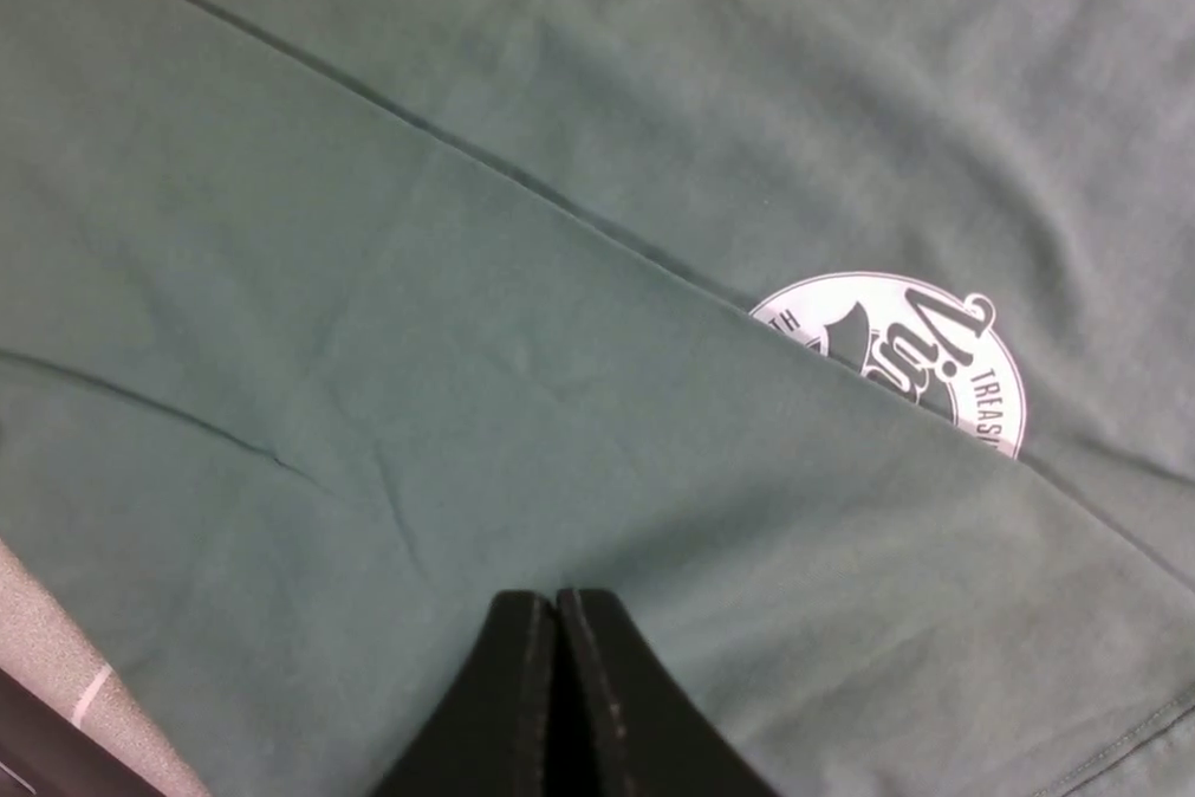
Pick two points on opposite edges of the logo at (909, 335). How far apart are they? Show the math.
Real size ≈ 3.0 cm
Edges: (883, 384), (936, 288)
Size in the image = √((936 − 883)² + (384 − 288)²) = 110 px
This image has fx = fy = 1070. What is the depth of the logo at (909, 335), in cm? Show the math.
Distance = focal length × real size / size in the image = 1070 × 3.0 / 110 = 29.2 cm
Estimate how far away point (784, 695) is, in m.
0.28
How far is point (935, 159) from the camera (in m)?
0.29
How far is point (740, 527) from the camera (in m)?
0.29
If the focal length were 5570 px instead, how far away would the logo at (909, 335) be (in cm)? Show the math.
Distance = focal length × real size / size in the image = 5570 × 3.0 / 110 = 151.9 cm
